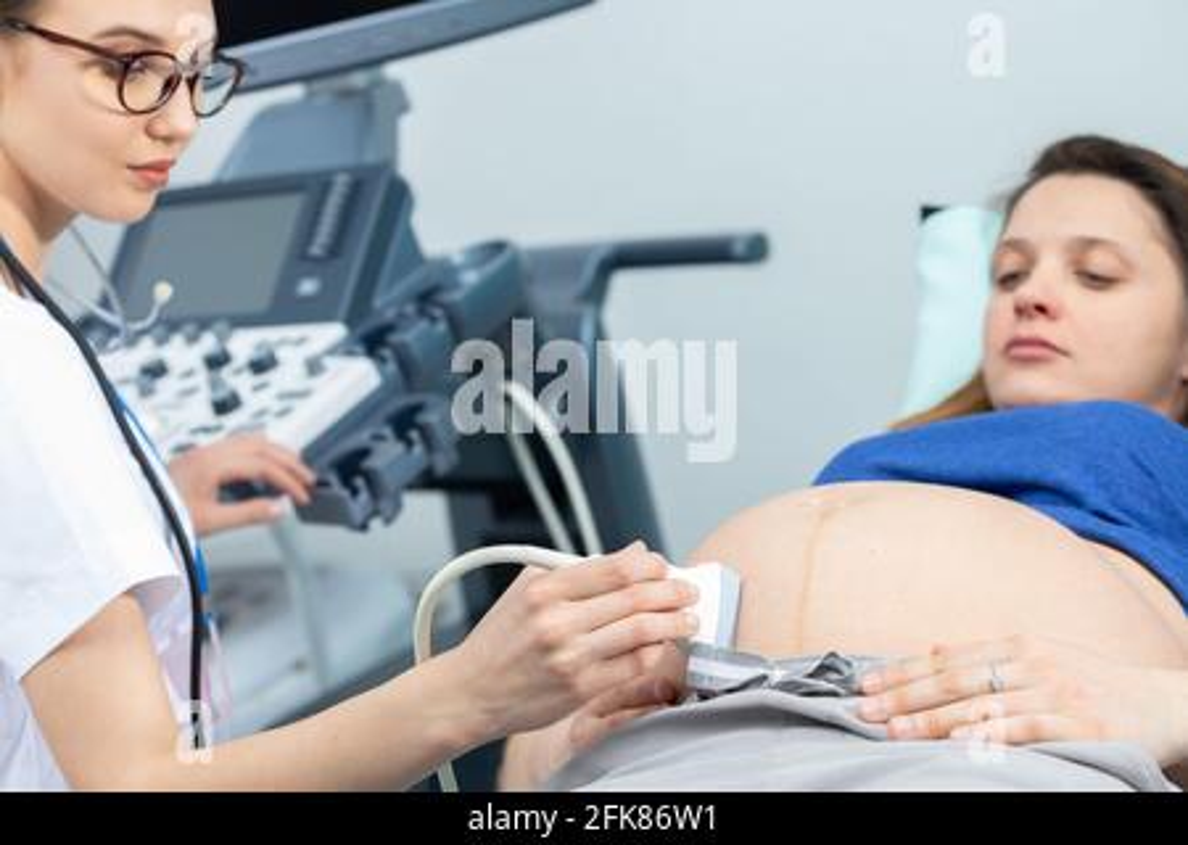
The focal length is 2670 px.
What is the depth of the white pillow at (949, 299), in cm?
180.6
